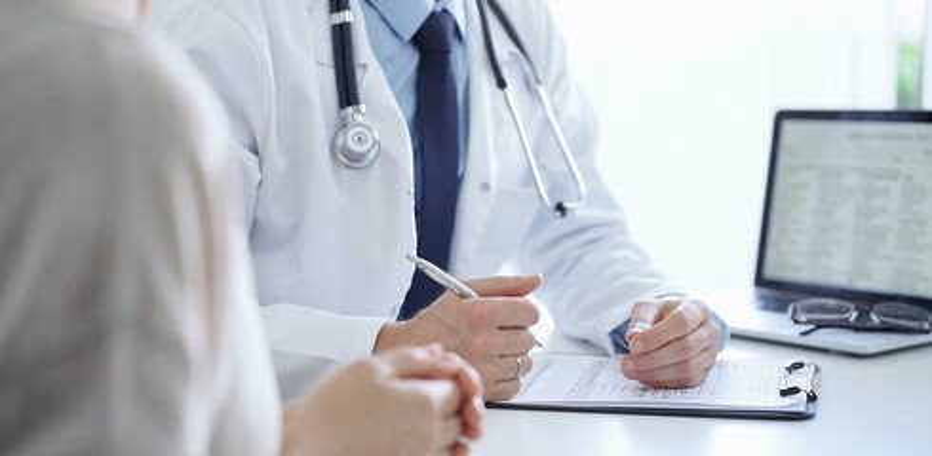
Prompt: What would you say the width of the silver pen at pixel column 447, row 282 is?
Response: Approximately 0.01 m.

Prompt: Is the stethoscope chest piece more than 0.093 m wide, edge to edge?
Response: No.

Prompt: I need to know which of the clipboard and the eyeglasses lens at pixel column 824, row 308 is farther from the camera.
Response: The eyeglasses lens.

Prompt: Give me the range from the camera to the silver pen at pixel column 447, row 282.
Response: Approximately 1.54 m.

